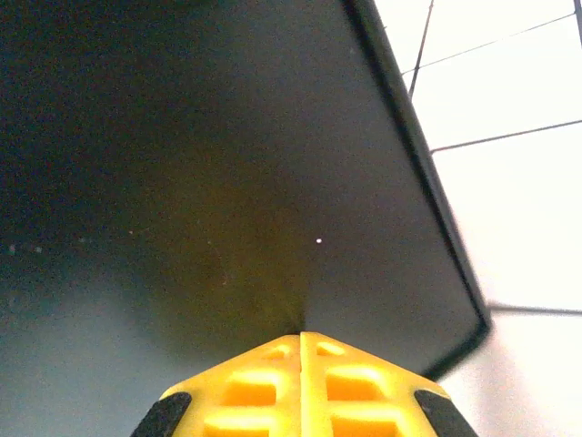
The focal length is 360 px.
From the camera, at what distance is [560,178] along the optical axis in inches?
6.28

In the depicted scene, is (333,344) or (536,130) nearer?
(333,344)

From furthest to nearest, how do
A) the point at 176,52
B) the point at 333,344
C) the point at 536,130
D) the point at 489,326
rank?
the point at 536,130, the point at 489,326, the point at 333,344, the point at 176,52

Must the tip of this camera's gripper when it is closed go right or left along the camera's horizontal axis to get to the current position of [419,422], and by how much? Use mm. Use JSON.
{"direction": "right", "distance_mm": 18}

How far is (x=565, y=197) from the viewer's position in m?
0.153

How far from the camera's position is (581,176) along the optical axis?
15.5cm

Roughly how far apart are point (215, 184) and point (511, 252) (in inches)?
5.37

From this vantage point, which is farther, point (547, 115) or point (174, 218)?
point (547, 115)

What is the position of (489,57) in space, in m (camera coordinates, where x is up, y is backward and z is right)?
(0.111, -0.240, 0.134)

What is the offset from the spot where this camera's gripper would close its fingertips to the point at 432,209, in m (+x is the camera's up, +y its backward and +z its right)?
(0.038, -0.002, 0.035)

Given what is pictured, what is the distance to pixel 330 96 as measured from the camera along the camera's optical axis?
0.240ft

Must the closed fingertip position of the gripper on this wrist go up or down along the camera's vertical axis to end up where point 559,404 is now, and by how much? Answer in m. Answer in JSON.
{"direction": "down", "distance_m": 0.024}

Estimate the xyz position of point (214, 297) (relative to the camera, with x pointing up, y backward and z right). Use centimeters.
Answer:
(-1.7, -8.1, -1.7)

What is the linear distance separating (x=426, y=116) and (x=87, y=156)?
224mm

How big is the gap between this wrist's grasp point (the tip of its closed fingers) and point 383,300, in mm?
28

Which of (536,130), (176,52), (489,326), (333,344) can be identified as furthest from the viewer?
(536,130)

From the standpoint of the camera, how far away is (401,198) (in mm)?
89

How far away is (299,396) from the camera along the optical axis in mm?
62

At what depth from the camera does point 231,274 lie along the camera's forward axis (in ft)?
0.262

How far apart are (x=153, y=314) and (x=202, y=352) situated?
0.64 inches

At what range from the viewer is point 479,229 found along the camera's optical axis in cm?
16.6

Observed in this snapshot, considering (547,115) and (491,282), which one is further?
(547,115)

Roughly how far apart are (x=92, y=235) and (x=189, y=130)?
0.027 meters

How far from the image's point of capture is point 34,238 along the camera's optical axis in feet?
0.209

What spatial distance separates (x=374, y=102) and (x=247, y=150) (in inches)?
1.15

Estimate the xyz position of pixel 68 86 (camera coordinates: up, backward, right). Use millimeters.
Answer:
(22, -57, -36)

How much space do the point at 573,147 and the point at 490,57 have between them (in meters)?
0.106
